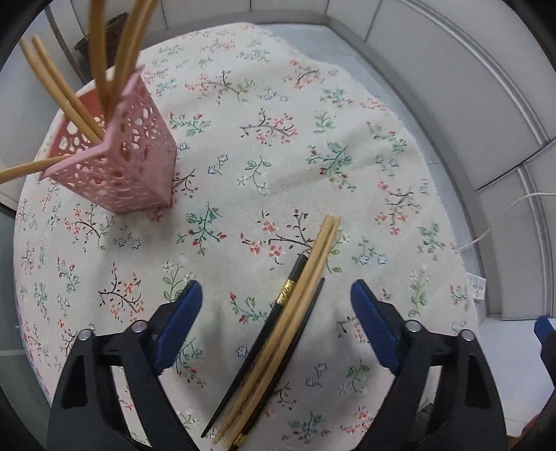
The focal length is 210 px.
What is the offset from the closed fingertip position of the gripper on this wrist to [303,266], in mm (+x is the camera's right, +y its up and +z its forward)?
(20, 4, 34)

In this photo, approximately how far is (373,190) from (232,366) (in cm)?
20.0

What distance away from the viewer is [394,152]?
201 mm

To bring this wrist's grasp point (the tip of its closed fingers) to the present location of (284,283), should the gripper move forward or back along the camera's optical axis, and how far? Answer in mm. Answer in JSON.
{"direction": "forward", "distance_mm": 31}

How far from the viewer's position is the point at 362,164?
19.5cm

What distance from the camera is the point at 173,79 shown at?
20.9 centimetres

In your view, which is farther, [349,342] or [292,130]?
[292,130]

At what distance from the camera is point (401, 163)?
0.659ft

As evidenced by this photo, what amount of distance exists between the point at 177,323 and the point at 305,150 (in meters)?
0.17

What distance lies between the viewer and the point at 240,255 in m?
0.17

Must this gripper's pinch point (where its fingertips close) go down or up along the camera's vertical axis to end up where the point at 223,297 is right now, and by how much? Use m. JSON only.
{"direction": "down", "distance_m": 0.020}

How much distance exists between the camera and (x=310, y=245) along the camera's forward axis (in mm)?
173

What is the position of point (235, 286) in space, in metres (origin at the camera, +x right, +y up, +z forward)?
(-0.033, -0.046, 0.159)

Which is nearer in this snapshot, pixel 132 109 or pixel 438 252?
pixel 132 109

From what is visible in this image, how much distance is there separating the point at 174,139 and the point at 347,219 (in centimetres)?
18.9

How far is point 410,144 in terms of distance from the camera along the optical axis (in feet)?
0.68

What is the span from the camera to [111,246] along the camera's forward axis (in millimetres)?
158

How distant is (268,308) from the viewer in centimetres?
15.6

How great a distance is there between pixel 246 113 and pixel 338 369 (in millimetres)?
263

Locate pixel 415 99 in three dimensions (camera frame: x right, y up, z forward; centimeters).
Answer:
(49.0, 45.8, 54.4)

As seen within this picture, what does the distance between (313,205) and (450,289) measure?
0.18m

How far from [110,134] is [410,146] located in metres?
0.28

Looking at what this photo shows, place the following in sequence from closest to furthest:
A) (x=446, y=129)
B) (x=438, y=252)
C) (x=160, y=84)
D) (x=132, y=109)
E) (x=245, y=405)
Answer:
(x=132, y=109), (x=245, y=405), (x=438, y=252), (x=160, y=84), (x=446, y=129)

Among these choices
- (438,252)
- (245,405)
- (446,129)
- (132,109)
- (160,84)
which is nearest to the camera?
(132,109)

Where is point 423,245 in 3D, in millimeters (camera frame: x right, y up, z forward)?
(145, -18, 179)

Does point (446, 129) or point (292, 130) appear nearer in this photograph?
point (292, 130)

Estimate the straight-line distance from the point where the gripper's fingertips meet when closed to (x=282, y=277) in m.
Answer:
0.03
